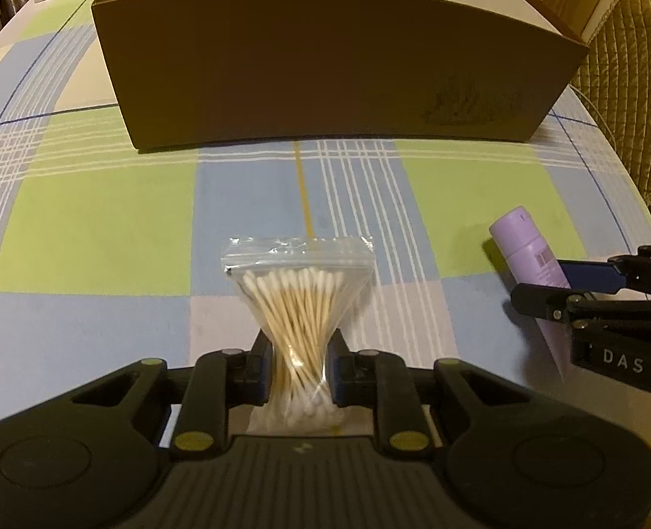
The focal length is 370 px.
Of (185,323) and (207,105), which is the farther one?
(207,105)

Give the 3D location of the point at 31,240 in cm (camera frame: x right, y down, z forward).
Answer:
(-19.3, -1.4, 18.6)

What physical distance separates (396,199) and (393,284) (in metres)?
0.063

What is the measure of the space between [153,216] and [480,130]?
256 millimetres

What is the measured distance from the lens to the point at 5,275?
172 mm

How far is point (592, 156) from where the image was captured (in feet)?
1.026

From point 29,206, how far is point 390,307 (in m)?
0.253

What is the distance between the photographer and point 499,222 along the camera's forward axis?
0.204m

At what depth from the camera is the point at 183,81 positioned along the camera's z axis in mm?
186

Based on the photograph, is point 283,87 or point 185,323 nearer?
point 185,323

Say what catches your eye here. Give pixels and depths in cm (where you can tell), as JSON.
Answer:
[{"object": "tube", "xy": [530, 249], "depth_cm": 19.2}, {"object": "quilted chair", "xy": [644, 81]}, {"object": "large brown cardboard box", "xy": [327, 77], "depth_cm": 20.5}]

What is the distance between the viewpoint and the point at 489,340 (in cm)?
20.3

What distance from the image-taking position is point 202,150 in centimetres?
23.7

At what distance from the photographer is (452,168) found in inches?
10.35

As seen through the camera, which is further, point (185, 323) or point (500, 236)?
point (500, 236)

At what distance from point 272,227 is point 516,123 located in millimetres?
224

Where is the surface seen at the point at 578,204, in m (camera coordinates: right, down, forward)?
(0.229, -0.051, 0.273)

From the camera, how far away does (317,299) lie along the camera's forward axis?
156mm
